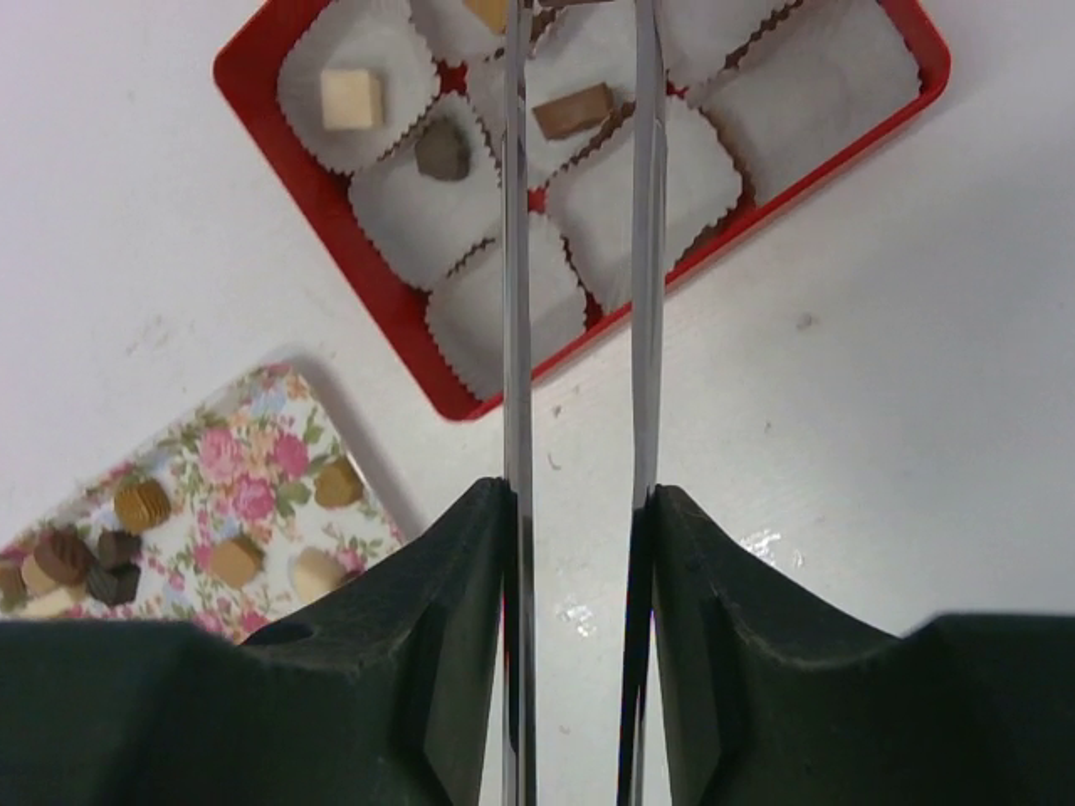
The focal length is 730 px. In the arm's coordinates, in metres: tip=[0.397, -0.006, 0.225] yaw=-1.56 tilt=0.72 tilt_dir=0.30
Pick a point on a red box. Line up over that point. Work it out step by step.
Red box: pixel (247, 62)
Spot straight below the gripper: (690, 357)
Gap right in the image ≈ -0.200 m
Gap up in the image ≈ 0.136 m
Image right, in the arm's axes = (cos(yaw), sin(yaw)) = (cos(-1.56), sin(-1.56)) = (0.011, -1.000)
Image up, in the arm's axes = (-sin(yaw), cos(yaw)) = (1.000, 0.011)
Move = gap right * image right + gap up * image up = -0.200 * (0.011, -1.000) + 0.136 * (1.000, 0.011) = (0.134, 0.201) m
Target = tip + move = (0.397, -0.006) + (0.134, 0.201) = (0.531, 0.195) m
Distance to move = sqrt(0.134^2 + 0.201^2) = 0.242 m
Lined up before moving (within 0.02 m)? 0.242 >= 0.02, so no
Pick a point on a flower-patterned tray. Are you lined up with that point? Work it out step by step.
Flower-patterned tray: pixel (237, 460)
Spot straight below the gripper: (690, 357)
Gap right in the image ≈ -0.264 m
Gap up in the image ≈ -0.069 m
Image right, in the arm's axes = (cos(yaw), sin(yaw)) = (cos(-1.56), sin(-1.56)) = (0.011, -1.000)
Image up, in the arm's axes = (-sin(yaw), cos(yaw)) = (1.000, 0.011)
Move = gap right * image right + gap up * image up = -0.264 * (0.011, -1.000) + (-0.069) * (1.000, 0.011) = (-0.072, 0.263) m
Target = tip + move = (0.397, -0.006) + (-0.072, 0.263) = (0.325, 0.257) m
Distance to move = sqrt((-0.072)^2 + 0.263^2) = 0.273 m
Lined up (within 0.02 m)? 0.273 >= 0.02, so no
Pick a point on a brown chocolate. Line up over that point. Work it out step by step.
Brown chocolate: pixel (578, 109)
Spot straight below the gripper: (690, 357)
Gap right in the image ≈ -0.051 m
Gap up in the image ≈ 0.114 m
Image right, in the arm's axes = (cos(yaw), sin(yaw)) = (cos(-1.56), sin(-1.56)) = (0.011, -1.000)
Image up, in the arm's axes = (-sin(yaw), cos(yaw)) = (1.000, 0.011)
Move = gap right * image right + gap up * image up = -0.051 * (0.011, -1.000) + 0.114 * (1.000, 0.011) = (0.113, 0.052) m
Target = tip + move = (0.397, -0.006) + (0.113, 0.052) = (0.510, 0.046) m
Distance to move = sqrt(0.113^2 + 0.052^2) = 0.124 m
Lined up before moving (within 0.02 m)? 0.124 >= 0.02, so no
